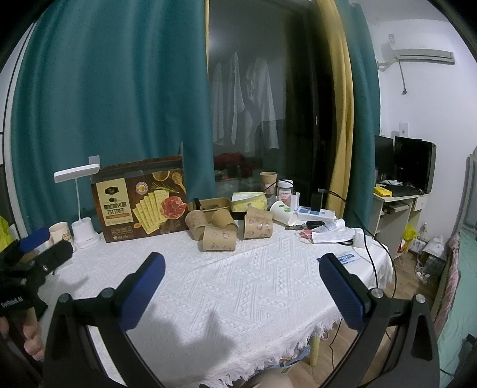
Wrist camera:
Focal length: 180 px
(1) how wide would u say the brown paper cup at pixel column 217, row 239 is
Measure in m.
Solution: 0.059m
(2) Need depth of the white cup at pixel column 283, row 214 from the camera. Measure in m.
Solution: 0.596m
(3) Need the farther of the brown paper cup at pixel column 217, row 239 and the yellow tissue pack at pixel column 381, row 192 from the camera.
Solution: the yellow tissue pack
